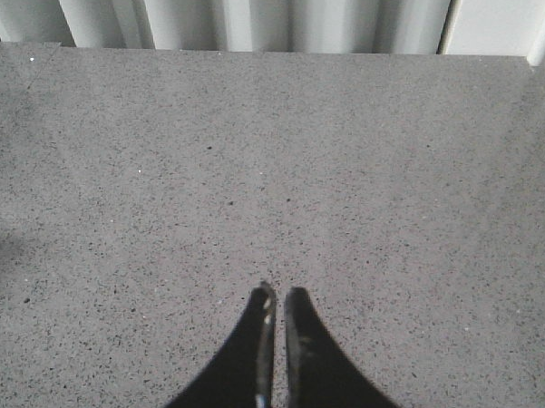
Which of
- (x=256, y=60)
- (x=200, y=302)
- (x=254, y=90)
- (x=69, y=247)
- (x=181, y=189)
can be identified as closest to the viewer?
(x=200, y=302)

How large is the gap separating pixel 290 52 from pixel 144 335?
477 mm

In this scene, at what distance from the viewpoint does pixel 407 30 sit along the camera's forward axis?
2.046ft

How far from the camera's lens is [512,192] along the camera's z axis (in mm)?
461

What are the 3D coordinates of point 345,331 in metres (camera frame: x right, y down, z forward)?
(0.060, 0.105, 0.367)

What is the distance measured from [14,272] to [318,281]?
277mm

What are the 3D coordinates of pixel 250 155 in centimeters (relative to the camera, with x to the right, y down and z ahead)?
(-2.5, -5.6, 50.8)

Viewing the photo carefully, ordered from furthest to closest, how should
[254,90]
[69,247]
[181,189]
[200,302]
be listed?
[254,90] > [181,189] > [69,247] > [200,302]

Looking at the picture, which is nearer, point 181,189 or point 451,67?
point 181,189

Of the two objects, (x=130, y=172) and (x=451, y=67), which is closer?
(x=130, y=172)

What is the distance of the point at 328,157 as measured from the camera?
0.503m

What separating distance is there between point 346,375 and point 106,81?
0.618 m

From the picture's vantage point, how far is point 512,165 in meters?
0.486

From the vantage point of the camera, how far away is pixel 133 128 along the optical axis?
544 millimetres

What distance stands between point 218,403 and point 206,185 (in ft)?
1.381

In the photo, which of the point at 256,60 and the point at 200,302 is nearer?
the point at 200,302

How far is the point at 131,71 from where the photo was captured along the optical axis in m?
0.626

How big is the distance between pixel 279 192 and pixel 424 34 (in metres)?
0.339

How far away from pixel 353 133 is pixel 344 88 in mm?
93

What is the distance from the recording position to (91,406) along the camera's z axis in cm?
33.5

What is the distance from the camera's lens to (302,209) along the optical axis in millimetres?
454

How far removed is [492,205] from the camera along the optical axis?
45.0cm

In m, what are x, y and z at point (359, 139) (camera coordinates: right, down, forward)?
(0.103, -0.076, 0.521)
